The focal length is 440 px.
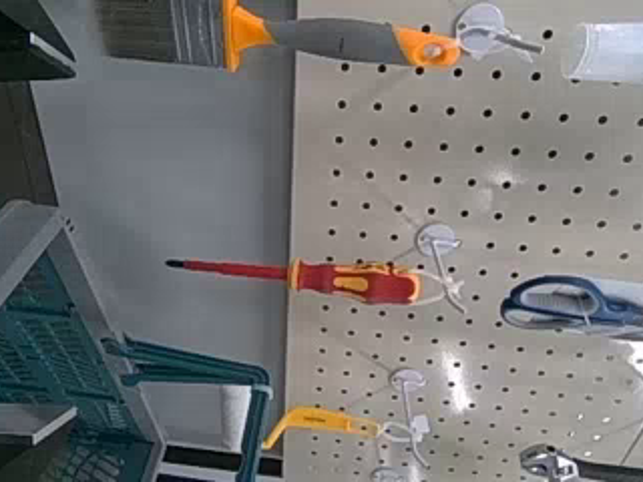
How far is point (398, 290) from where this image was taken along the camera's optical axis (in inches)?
13.25

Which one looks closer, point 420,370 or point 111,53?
point 111,53

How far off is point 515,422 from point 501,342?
0.402 feet

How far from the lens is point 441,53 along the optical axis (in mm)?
268

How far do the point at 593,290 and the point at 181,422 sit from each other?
53.0 centimetres

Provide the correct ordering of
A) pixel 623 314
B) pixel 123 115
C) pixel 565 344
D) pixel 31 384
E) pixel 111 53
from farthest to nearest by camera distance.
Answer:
pixel 565 344, pixel 123 115, pixel 31 384, pixel 623 314, pixel 111 53

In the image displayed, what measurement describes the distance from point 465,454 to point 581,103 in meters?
0.418

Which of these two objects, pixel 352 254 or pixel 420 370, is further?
pixel 420 370

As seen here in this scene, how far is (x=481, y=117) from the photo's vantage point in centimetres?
35.9

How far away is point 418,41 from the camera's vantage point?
0.866 feet

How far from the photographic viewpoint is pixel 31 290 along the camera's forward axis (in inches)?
10.69

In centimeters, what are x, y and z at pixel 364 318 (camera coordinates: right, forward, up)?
(4.4, 45.8, -8.1)

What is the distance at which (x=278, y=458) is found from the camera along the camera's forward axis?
2.001ft

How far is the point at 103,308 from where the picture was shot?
28.0cm

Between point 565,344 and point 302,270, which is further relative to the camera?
point 565,344

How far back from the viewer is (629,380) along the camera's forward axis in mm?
472

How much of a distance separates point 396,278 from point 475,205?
0.115 metres

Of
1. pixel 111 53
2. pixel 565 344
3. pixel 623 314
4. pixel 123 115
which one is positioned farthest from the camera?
pixel 565 344

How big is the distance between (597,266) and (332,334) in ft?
0.847

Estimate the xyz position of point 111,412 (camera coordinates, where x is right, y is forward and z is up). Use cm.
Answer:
(-19.4, 38.6, -15.9)

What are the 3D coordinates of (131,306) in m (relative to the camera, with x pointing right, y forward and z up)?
(-0.233, 0.517, -0.080)

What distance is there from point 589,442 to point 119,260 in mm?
581

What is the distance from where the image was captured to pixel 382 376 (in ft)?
1.616
